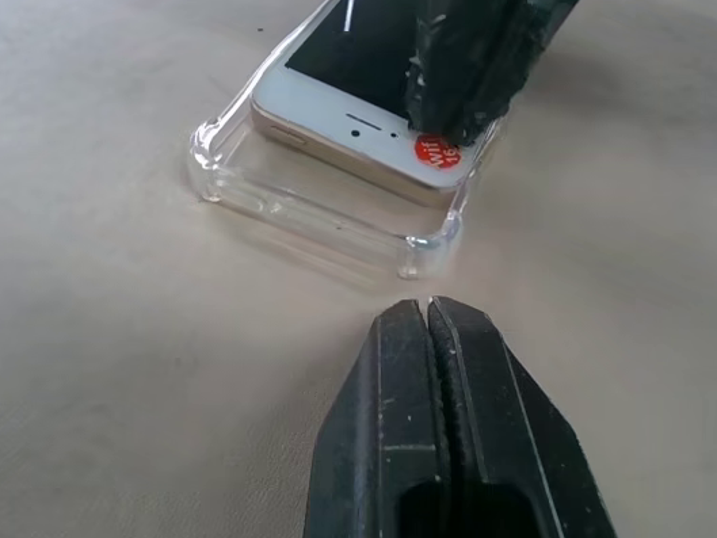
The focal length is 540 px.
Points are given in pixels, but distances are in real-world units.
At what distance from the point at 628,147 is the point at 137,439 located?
0.131m

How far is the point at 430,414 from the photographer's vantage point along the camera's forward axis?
2.54 inches

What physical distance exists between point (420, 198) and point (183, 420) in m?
0.063

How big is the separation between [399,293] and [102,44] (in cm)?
8.9

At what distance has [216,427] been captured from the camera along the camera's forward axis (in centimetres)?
8.9

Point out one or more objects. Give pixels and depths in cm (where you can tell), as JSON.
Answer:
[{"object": "clear plastic phone case", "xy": [309, 209]}, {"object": "white smartphone", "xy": [350, 95], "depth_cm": 12.4}, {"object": "small red sticker", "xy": [439, 152], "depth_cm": 11.9}]

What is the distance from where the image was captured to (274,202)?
0.118 meters

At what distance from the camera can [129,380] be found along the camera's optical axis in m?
0.092

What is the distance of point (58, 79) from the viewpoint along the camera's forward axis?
0.457 ft

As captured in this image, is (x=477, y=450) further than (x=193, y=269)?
No

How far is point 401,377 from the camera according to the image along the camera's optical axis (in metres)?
0.071

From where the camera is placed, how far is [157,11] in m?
0.137

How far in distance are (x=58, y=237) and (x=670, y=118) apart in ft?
0.529

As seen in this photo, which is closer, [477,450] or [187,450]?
[477,450]

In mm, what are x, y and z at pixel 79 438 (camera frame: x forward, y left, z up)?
(85, 45, -27)

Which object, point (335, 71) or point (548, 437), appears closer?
point (548, 437)

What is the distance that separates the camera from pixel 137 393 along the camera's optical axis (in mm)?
91

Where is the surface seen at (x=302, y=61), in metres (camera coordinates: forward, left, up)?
(0.126, 0.013, 0.048)
